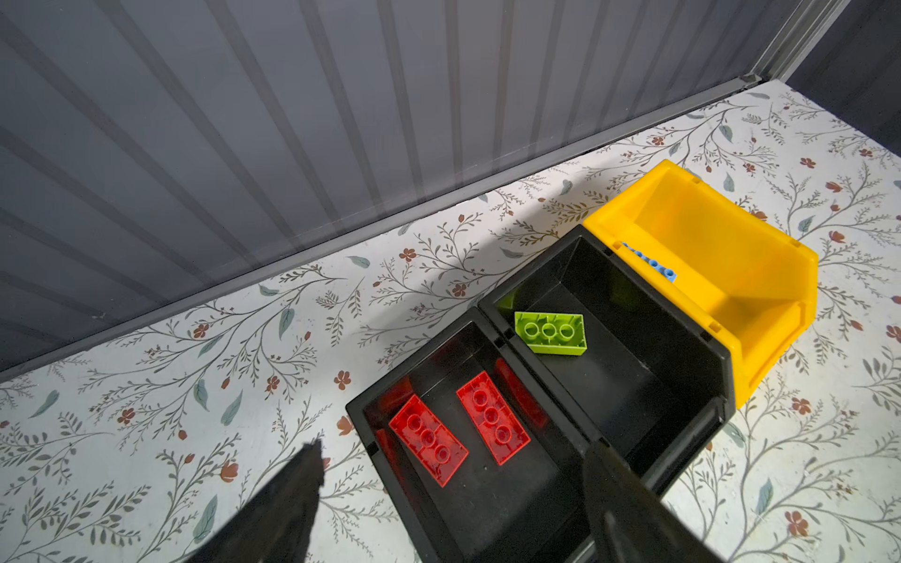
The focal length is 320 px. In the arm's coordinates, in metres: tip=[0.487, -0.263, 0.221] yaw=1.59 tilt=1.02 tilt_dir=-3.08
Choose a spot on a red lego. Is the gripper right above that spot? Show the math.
Red lego: pixel (505, 437)
Going straight down, the gripper lands at: (466, 476)
Gap right in the image ≈ 0.033 m
Gap up in the image ≈ 0.025 m
Image right, in the arm's axes = (cos(yaw), sin(yaw)) = (cos(1.59), sin(1.59)) = (-0.019, 1.000)
Image up, in the arm's axes = (-sin(yaw), cos(yaw)) = (-1.000, -0.019)
Move = gap right · image right + gap up · image up = 0.033 · (-0.019, 1.000) + 0.025 · (-1.000, -0.019) = (-0.026, 0.033) m
Target = tip + move = (0.487, -0.263) + (-0.026, 0.033) = (0.461, -0.230) m
Length of the move = √((-0.026)² + 0.033²) = 0.042 m
Lined up (within 0.02 m)? 0.042 ≥ 0.02, so no
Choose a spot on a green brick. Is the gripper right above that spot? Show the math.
Green brick: pixel (552, 333)
Going straight down, the gripper lands at: (466, 476)
Gap right in the image ≈ 0.085 m
Gap up in the image ≈ 0.108 m
Image right, in the arm's axes = (cos(yaw), sin(yaw)) = (cos(1.59), sin(1.59)) = (-0.019, 1.000)
Image up, in the arm's axes = (-sin(yaw), cos(yaw)) = (-1.000, -0.019)
Move = gap right · image right + gap up · image up = 0.085 · (-0.019, 1.000) + 0.108 · (-1.000, -0.019) = (-0.110, 0.083) m
Target = tip + move = (0.487, -0.263) + (-0.110, 0.083) = (0.377, -0.180) m
Length of the move = √((-0.110)² + 0.083²) = 0.138 m
Lined up (within 0.02 m)? 0.138 ≥ 0.02, so no
